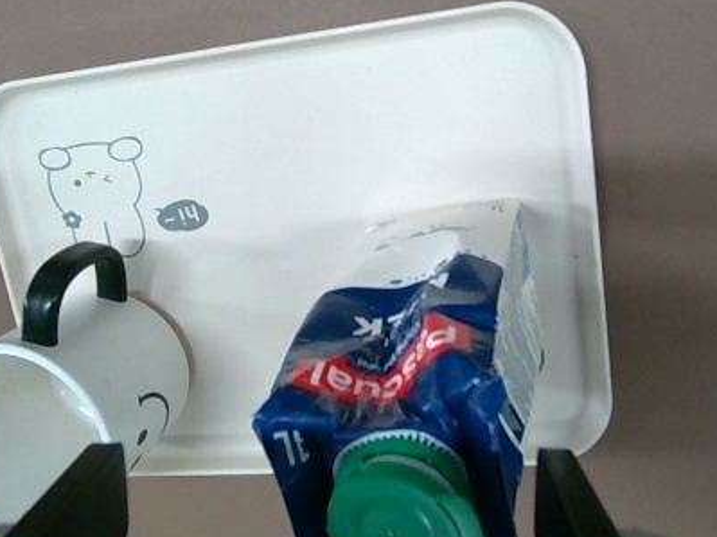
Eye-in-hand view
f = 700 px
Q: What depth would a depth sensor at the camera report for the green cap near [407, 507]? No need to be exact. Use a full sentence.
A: The z-distance from the camera to the green cap near [407, 507] is 0.15 meters.
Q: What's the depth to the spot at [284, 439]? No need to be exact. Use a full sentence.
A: Relative to the camera, the spot at [284, 439] sits at a depth of 0.16 meters.
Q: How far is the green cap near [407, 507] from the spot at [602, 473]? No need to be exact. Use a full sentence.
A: A string stretched from the green cap near [407, 507] to the spot at [602, 473] would measure 0.24 meters.
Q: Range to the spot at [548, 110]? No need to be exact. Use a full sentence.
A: The spot at [548, 110] appears at a camera distance of 0.30 meters.
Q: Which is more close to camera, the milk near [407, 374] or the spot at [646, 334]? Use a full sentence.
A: Of the milk near [407, 374] and the spot at [646, 334], the one in front from the camera's view is the milk near [407, 374].
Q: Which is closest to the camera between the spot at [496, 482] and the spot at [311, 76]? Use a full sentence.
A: The nearer to the camera, of the spot at [496, 482] and the spot at [311, 76], is the spot at [496, 482].
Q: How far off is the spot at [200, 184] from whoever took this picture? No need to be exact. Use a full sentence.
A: In camera coordinates, the spot at [200, 184] has a depth of 0.35 meters.
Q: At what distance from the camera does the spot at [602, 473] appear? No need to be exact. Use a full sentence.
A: The camera depth at the spot at [602, 473] is 0.35 meters.
